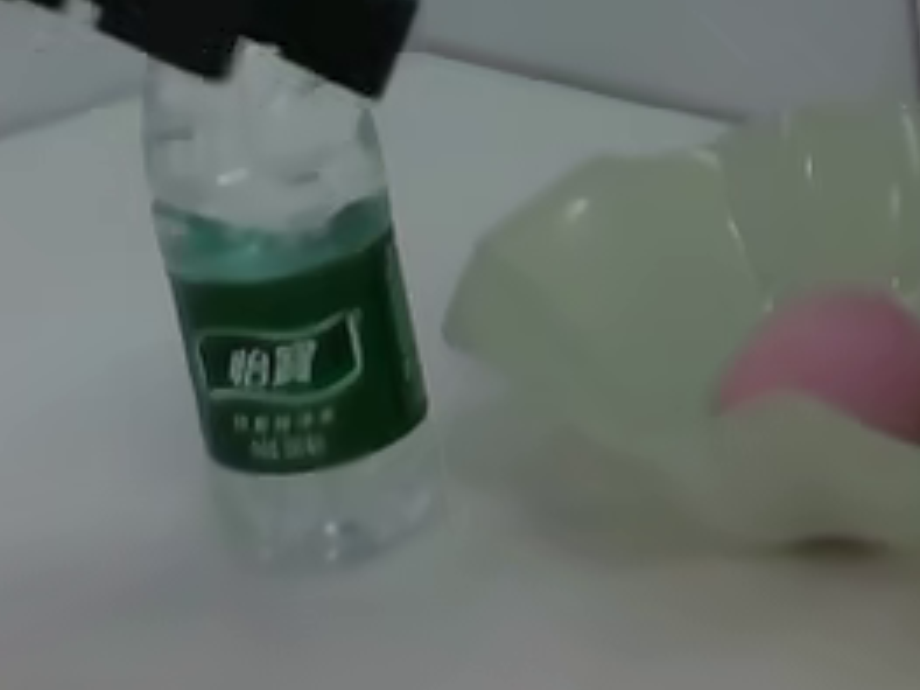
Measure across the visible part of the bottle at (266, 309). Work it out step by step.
Physical size ~ 5.7 cm
Opposite edges: (182, 326), (405, 283)
Size in the image = sqrt((405 - 182)**2 + (326 - 283)**2) = 227 px
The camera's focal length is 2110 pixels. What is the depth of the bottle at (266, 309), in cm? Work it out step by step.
Distance = focal length * physical size / size in the image = 2110 * 5.7 / 227 = 53.0 cm
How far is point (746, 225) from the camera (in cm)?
62.5
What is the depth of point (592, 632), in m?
0.486
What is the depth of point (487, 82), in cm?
93.7
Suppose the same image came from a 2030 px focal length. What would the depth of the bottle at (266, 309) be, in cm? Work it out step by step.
Distance = focal length * physical size / size in the image = 2030 * 5.7 / 227 = 51.0 cm
